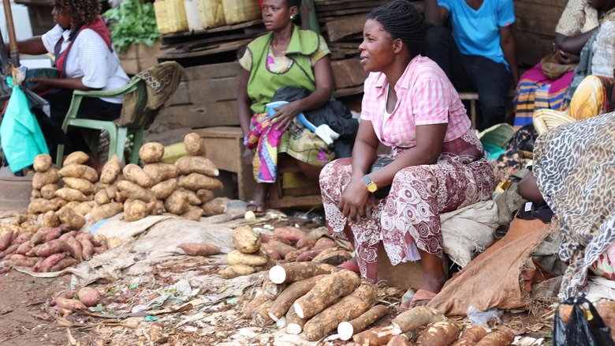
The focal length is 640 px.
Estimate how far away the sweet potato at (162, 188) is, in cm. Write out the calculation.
Opposite edges: (154, 194), (177, 180)
Real size ≈ 20.0 cm
Size in the image = √((177 - 154)² + (194 - 180)²) = 27 px
Depth = focal length × real size / size in the image = 640 × 20.0 / 27 = 474.1 cm
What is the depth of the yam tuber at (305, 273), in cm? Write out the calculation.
Opposite edges: (268, 275), (336, 267)
Real size ≈ 32.4 cm
Size in the image = √((336 - 268)² + (275 - 267)²) = 68 px
Depth = focal length × real size / size in the image = 640 × 32.4 / 68 = 304.9 cm
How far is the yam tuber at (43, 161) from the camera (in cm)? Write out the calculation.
Opposite edges: (32, 163), (52, 163)
Real size ≈ 15.2 cm
Size in the image = 52 - 32 = 20 px
Depth = focal length × real size / size in the image = 640 × 15.2 / 20 = 486.4 cm
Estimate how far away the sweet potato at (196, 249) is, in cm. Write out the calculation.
Opposite edges: (179, 248), (220, 249)
Real size ≈ 25.6 cm
Size in the image = √((220 - 179)² + (249 - 248)²) = 41 px
Depth = focal length × real size / size in the image = 640 × 25.6 / 41 = 399.6 cm
